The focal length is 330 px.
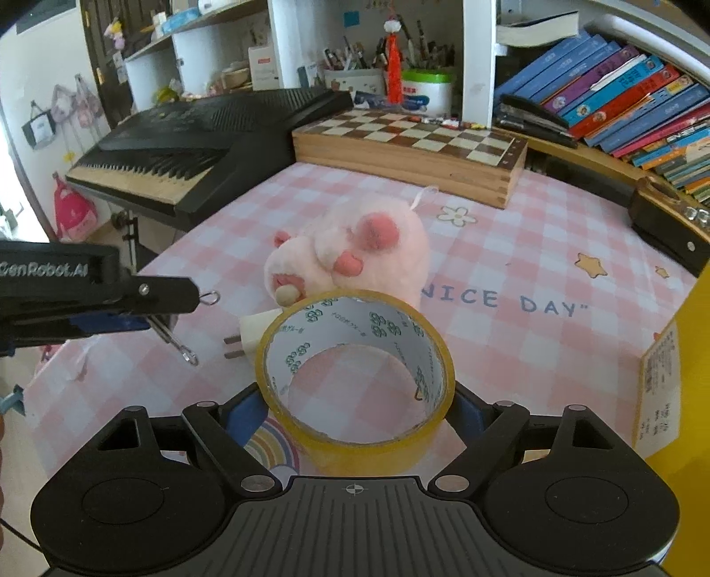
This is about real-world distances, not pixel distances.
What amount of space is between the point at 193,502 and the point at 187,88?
1019 millimetres

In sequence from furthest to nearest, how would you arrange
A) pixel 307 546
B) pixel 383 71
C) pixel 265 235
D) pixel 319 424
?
pixel 383 71, pixel 265 235, pixel 319 424, pixel 307 546

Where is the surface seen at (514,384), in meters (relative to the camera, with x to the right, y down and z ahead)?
(0.095, 0.046, 0.180)

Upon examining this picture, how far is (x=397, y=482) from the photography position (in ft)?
0.18

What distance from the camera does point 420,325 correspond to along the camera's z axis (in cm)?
13.2

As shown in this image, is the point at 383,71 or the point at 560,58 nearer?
the point at 560,58

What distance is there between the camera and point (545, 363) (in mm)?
187

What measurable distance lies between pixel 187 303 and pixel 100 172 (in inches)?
29.79

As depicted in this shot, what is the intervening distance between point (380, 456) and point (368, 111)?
1.590 feet

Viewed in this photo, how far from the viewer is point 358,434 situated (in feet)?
0.55

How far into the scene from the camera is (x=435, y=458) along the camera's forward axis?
15.5 cm

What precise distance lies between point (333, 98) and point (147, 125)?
1.780 feet

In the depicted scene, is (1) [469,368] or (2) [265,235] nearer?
(1) [469,368]

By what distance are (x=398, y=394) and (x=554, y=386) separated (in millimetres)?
99

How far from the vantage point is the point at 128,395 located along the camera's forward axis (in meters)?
0.19

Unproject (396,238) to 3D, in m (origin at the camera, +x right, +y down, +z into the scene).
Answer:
(0.021, -0.036, 0.172)

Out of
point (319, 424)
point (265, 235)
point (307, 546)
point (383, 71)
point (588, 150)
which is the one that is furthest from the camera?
point (383, 71)

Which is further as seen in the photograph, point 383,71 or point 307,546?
point 383,71

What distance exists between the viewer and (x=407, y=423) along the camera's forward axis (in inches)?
6.72

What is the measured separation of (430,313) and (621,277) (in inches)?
7.83

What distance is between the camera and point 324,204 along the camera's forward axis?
331 millimetres

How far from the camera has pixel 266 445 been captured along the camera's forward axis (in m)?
0.17

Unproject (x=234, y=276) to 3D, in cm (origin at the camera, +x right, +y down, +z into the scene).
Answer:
(-10.2, -2.6, 26.4)
